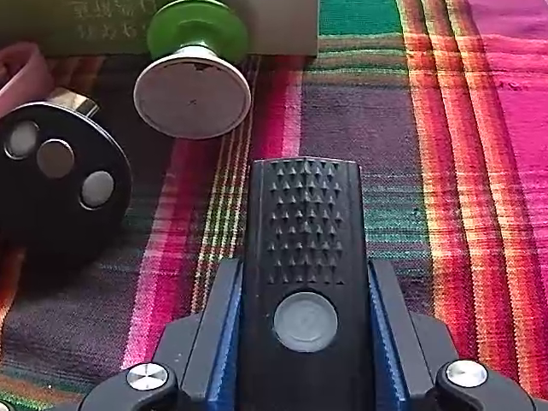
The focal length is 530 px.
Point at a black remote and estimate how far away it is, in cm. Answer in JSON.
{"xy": [304, 378], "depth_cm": 9.5}
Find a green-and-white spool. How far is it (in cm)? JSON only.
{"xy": [190, 89], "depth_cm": 14.5}
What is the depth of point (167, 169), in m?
0.155
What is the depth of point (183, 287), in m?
0.130
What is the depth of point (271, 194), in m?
0.121
